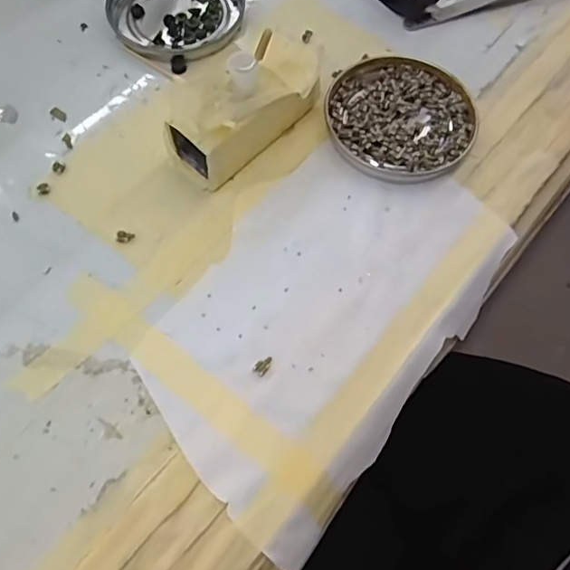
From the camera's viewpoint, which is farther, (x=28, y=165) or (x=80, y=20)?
(x=80, y=20)

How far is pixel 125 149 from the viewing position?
0.278m

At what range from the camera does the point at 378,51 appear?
308 mm

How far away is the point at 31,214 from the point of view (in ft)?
0.864

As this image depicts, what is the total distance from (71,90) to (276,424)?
0.698 feet

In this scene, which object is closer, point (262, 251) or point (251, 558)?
point (251, 558)

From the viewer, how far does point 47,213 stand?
26.4cm

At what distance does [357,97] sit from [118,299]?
165 millimetres

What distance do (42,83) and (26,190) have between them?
72 mm

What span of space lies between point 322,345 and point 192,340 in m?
0.057

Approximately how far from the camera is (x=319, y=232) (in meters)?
0.261

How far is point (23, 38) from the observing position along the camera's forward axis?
308mm

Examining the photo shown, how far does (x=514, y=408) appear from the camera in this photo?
442 mm

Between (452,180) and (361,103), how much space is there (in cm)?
6.5

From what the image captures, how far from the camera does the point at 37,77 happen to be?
0.980ft

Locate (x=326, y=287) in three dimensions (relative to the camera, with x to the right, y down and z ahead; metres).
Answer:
(0.019, 0.001, 0.253)

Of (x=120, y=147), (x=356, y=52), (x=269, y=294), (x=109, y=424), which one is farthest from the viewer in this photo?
(x=356, y=52)

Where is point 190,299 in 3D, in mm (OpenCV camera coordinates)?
(-43, 6, 248)

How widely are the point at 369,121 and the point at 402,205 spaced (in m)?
0.051

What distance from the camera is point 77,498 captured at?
21.7 centimetres

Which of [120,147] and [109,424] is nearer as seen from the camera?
[109,424]

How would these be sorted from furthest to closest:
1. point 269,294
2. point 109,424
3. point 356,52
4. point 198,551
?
point 356,52
point 269,294
point 109,424
point 198,551

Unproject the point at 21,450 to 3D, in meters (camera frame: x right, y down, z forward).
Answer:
(-0.107, 0.066, 0.224)
